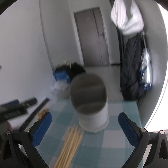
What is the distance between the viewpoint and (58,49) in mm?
1551

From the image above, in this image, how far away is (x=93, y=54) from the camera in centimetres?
244.0

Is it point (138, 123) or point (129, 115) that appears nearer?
point (138, 123)

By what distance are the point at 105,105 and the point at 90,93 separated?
0.211 feet

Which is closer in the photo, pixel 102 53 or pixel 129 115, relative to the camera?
pixel 129 115

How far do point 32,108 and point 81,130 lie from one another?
3.331 ft

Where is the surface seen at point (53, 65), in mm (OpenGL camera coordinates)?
(-582, 357, -1425)

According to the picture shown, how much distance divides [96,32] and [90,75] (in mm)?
2380

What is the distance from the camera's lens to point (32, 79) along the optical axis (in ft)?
3.223

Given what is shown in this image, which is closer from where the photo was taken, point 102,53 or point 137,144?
point 137,144

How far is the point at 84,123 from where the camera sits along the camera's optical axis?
0.226 m

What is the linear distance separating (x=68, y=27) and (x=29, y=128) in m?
2.429

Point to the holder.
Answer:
[91, 103]

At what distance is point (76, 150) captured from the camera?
0.189 meters

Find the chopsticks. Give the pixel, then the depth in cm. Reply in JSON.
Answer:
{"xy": [70, 144], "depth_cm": 20.6}

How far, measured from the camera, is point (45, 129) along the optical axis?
3.02 inches

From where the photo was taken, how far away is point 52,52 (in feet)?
4.533

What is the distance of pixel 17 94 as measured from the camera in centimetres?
74.0

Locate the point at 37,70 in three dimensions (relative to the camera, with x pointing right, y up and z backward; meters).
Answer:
(-0.711, 0.218, -1.062)
